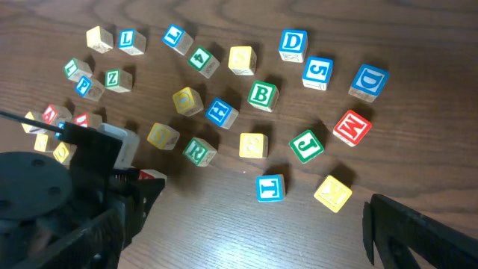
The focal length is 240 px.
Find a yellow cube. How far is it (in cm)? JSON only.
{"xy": [332, 194], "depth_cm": 26.7}
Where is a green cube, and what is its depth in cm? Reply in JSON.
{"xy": [308, 148], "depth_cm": 28.2}
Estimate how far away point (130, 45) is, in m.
0.393
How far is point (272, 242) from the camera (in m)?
0.310
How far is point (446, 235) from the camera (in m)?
0.061
